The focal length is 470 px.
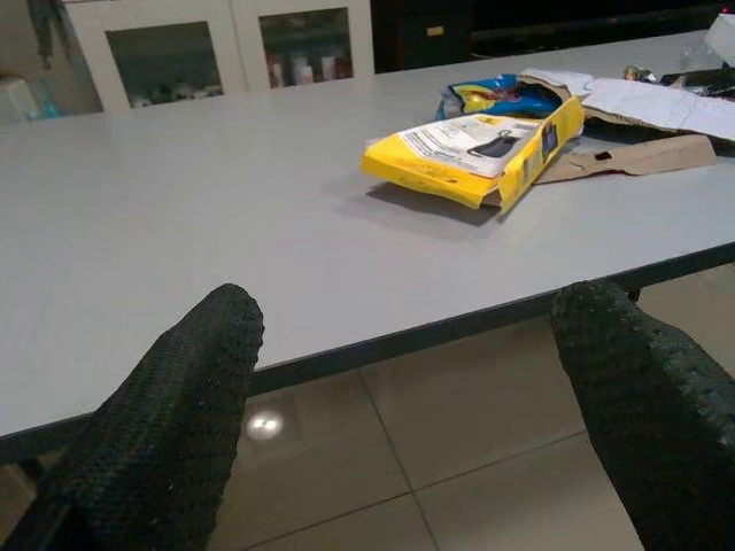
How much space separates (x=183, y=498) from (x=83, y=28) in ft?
4.209

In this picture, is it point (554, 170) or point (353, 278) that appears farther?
point (554, 170)

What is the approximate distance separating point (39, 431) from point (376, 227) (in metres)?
0.225

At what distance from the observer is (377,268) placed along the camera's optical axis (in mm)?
294

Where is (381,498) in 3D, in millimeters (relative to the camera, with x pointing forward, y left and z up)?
(887, -22, -418)

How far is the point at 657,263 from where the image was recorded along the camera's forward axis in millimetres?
284

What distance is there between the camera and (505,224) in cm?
33.5

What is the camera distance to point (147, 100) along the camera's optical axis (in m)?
1.177

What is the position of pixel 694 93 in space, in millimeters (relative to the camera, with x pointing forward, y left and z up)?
(498, -345, 196)

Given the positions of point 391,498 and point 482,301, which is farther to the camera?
point 391,498

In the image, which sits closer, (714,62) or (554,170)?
(554,170)

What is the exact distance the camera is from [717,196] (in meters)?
0.356

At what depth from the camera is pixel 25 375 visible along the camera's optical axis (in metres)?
0.238

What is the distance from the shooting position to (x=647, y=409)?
70 millimetres

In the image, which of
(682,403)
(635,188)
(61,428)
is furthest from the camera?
(635,188)

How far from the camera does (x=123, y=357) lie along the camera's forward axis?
24.5cm

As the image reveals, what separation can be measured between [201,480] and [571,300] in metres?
0.075

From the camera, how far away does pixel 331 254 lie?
1.023ft

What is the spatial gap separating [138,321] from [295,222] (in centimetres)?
13.3

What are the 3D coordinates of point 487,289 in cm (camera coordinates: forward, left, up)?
(26.9, -6.7, -0.7)

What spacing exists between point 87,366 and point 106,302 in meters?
0.056

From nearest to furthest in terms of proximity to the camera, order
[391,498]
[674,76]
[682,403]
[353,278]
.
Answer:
[682,403] → [353,278] → [674,76] → [391,498]

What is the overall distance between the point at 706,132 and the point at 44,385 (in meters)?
0.538
